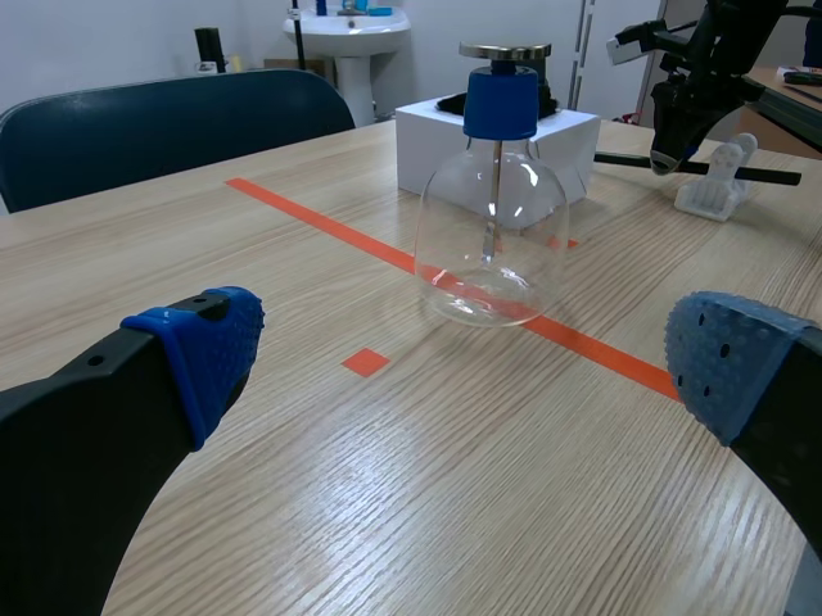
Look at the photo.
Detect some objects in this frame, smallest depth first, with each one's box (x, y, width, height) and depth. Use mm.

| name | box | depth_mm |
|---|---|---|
| clear glass bottle | [415, 81, 154, 245] | 275 |
| white box | [396, 99, 204, 104] | 459 |
| black rod | [595, 153, 206, 33] | 466 |
| dark blue chair | [0, 69, 354, 143] | 496 |
| white sink | [283, 5, 127, 121] | 2191 |

